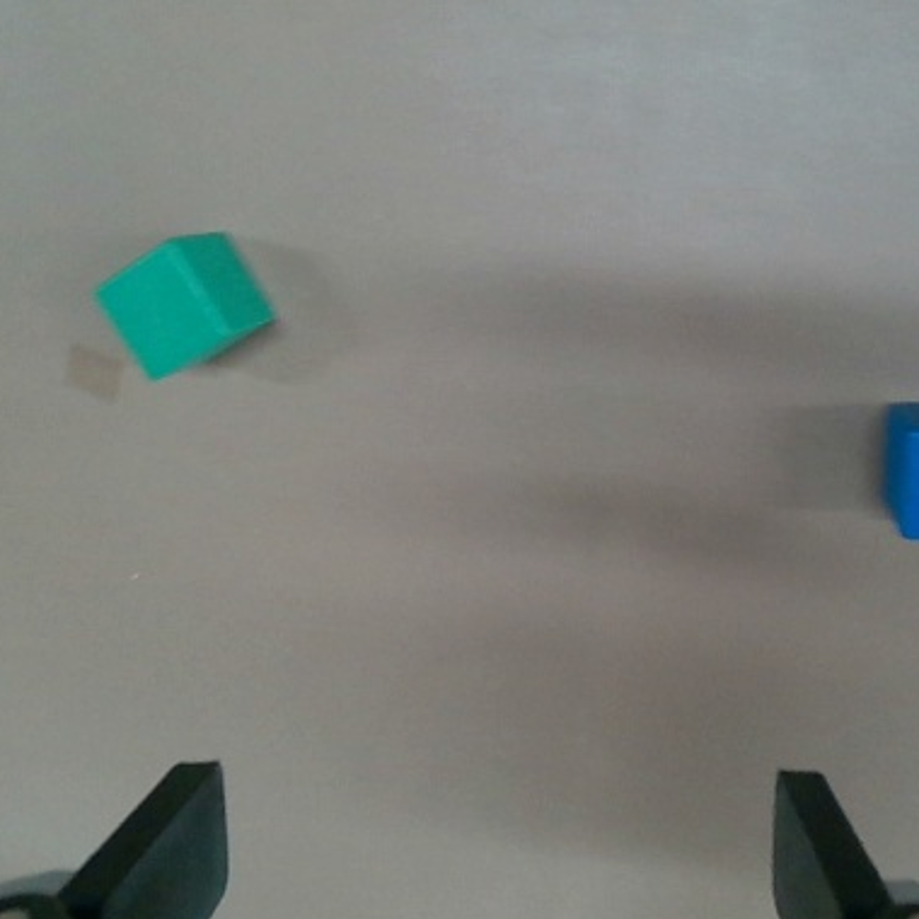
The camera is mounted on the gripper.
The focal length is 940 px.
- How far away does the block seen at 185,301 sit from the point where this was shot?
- 416 mm
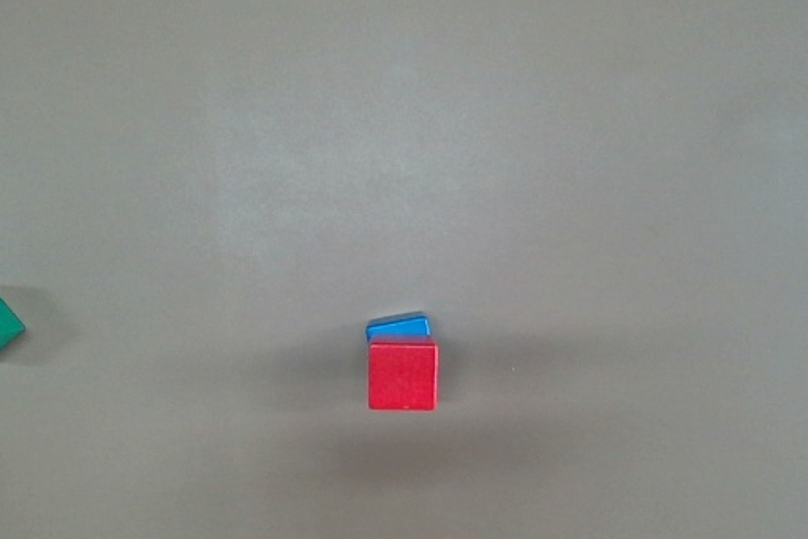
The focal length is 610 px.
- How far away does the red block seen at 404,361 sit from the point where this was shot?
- 440 mm
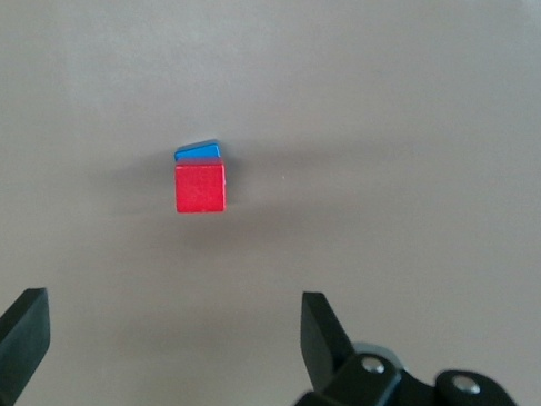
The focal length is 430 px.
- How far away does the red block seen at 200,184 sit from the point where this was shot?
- 431 mm
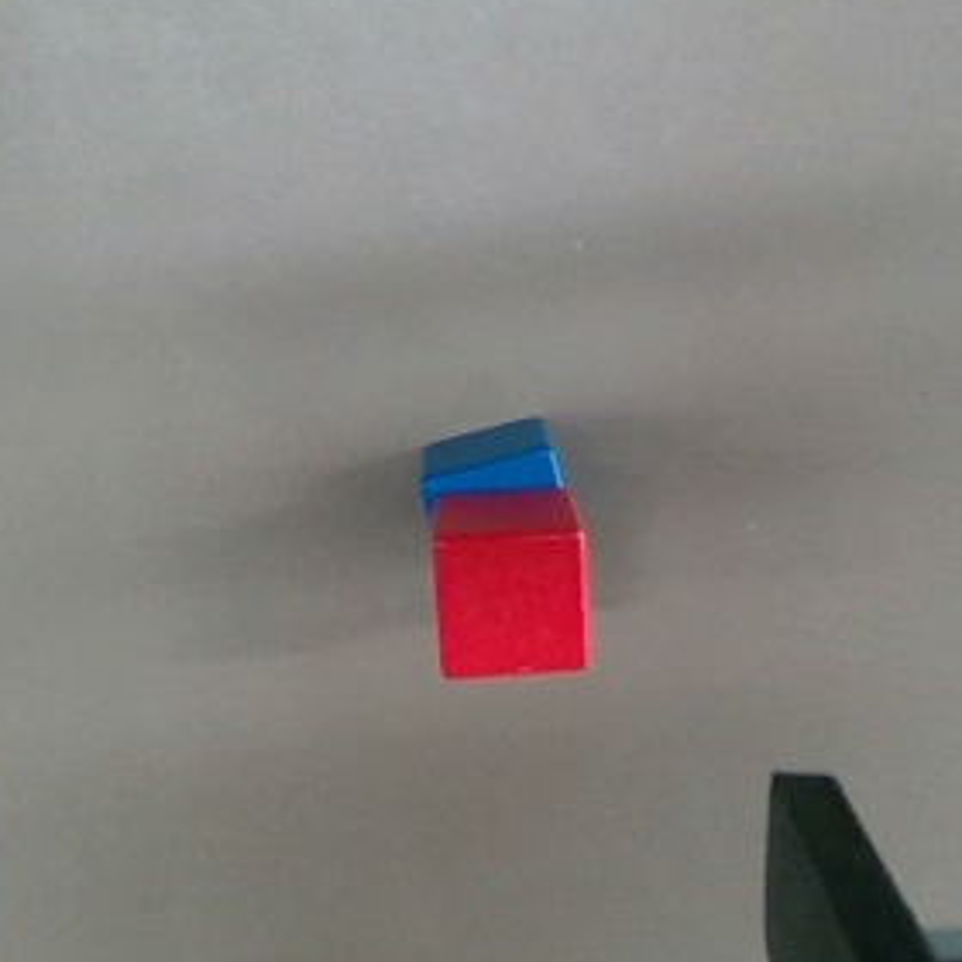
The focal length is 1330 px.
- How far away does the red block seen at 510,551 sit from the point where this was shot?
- 429 mm
